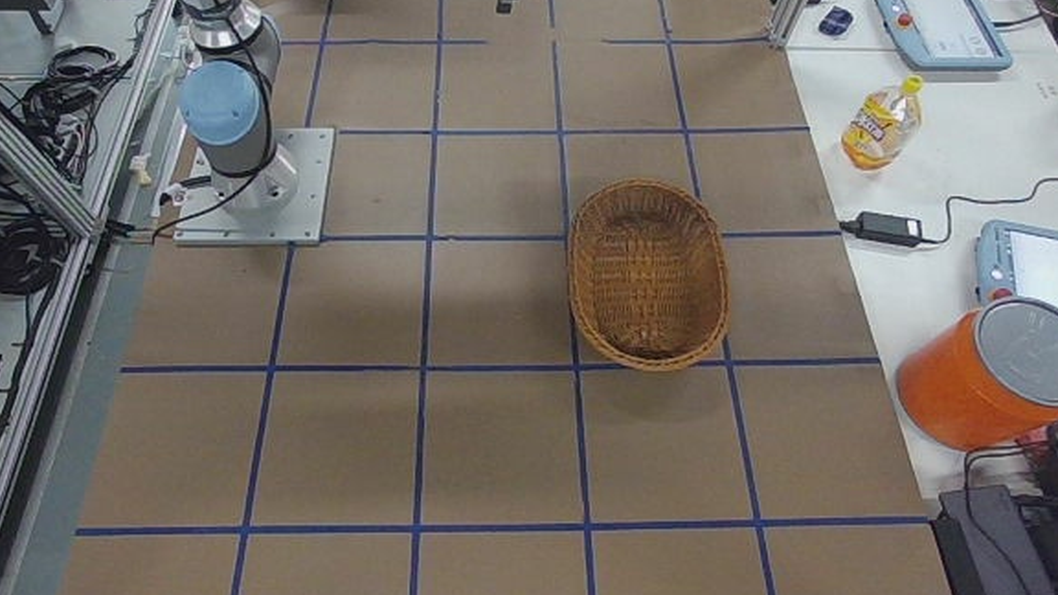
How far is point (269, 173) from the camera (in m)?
1.144
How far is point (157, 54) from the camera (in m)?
2.373
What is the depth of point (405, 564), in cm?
92.1
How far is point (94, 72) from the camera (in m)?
2.280
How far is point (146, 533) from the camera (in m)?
0.946
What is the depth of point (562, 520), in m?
0.951
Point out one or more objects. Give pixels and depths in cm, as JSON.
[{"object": "orange bucket grey lid", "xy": [1001, 371], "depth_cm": 91.7}, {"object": "dark blue checked pouch", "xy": [838, 19], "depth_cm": 152.2}, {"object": "orange juice bottle", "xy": [886, 123], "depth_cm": 126.0}, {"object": "black power adapter", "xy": [888, 228], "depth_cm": 125.3}]
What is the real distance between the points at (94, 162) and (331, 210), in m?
1.315
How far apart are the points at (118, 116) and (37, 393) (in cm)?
93.5
